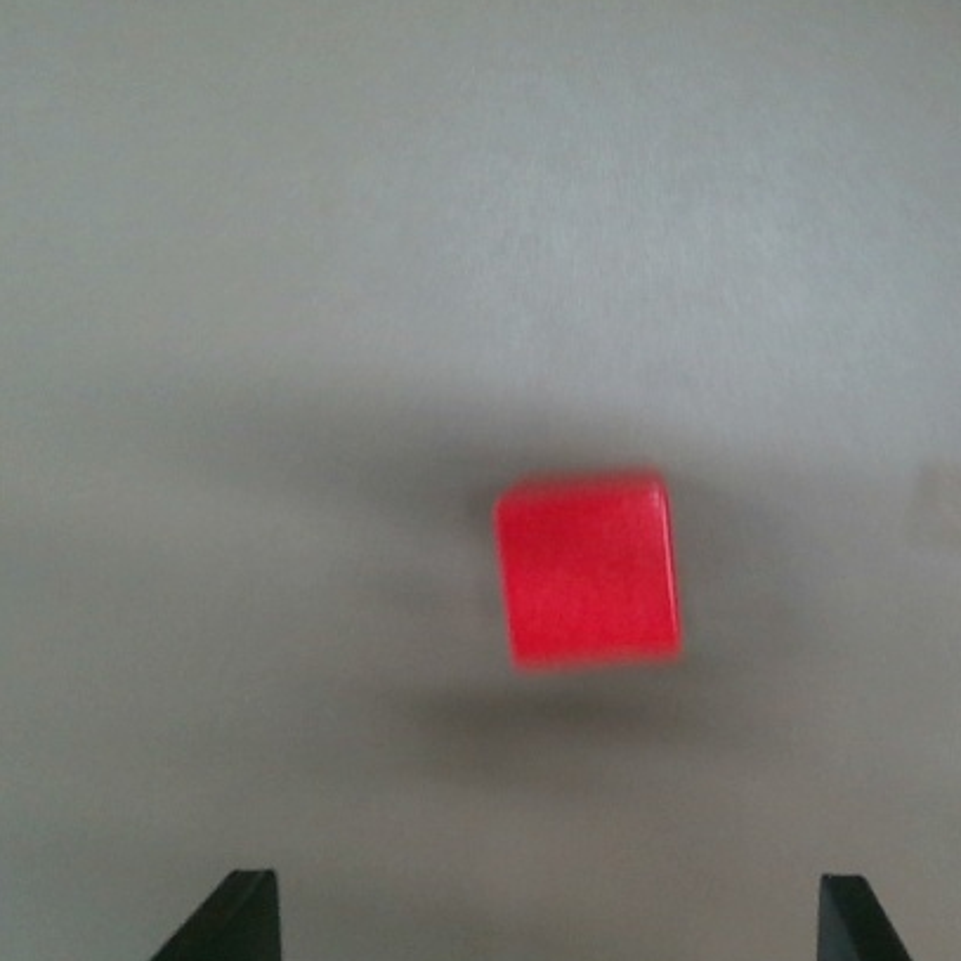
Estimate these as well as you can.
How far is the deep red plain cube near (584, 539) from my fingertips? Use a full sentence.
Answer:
Measured from the fingertips, the deep red plain cube near (584, 539) is 11.7 cm away.
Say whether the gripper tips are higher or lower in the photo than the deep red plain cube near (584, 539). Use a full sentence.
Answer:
In the photo, the gripper tips appear lower than the deep red plain cube near (584, 539).
